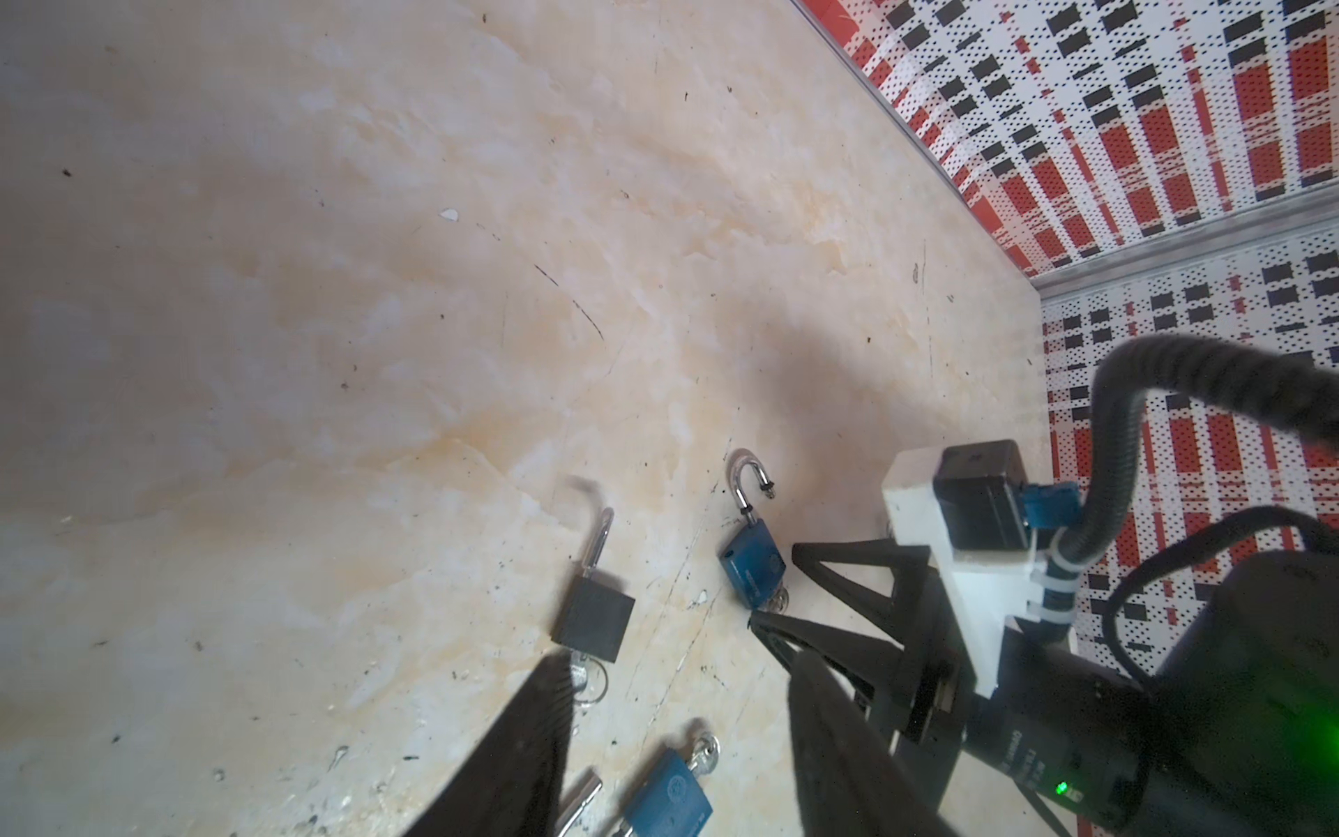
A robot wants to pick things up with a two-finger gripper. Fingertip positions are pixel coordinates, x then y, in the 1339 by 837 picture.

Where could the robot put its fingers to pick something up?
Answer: [[496, 641], [662, 600]]

